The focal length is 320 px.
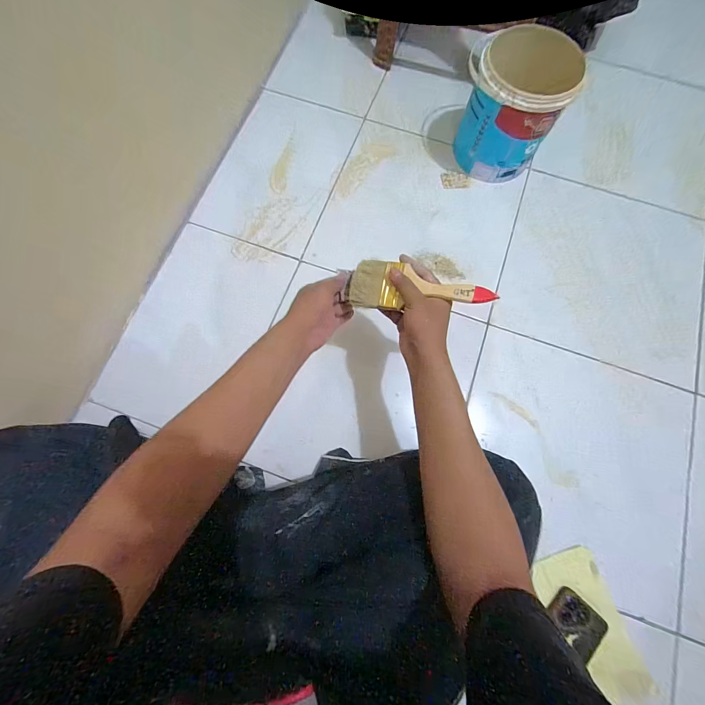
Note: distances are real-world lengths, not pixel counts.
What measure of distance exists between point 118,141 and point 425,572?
81.5cm

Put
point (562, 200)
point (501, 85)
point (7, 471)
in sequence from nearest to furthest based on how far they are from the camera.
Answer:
point (7, 471) → point (501, 85) → point (562, 200)

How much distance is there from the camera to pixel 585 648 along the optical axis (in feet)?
1.56

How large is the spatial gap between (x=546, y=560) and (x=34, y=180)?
95.8 centimetres

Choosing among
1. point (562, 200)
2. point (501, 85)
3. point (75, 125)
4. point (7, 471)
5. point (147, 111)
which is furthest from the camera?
point (562, 200)

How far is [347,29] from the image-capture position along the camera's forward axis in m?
0.79

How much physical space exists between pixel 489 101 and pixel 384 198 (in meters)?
0.24

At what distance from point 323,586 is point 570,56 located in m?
0.92

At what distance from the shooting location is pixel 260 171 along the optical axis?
2.296ft

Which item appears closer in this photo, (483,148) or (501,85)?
(501,85)

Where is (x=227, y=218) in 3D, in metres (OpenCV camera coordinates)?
(-0.264, -0.283, 0.673)

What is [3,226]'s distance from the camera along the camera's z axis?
1.326ft

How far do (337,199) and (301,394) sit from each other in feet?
1.40

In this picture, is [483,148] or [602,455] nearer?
[602,455]

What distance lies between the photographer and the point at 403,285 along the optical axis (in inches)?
16.54

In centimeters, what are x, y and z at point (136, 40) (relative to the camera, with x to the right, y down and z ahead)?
(-36.8, -53.1, 54.3)

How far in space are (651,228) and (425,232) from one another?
0.49 m

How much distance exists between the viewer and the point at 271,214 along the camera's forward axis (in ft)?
2.23

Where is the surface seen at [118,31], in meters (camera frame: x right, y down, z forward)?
(-0.377, -0.517, 0.514)

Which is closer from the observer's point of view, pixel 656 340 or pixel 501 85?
pixel 501 85

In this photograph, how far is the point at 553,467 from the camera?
0.56 metres

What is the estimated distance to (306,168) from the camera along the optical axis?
705 millimetres

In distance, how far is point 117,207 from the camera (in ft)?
1.95
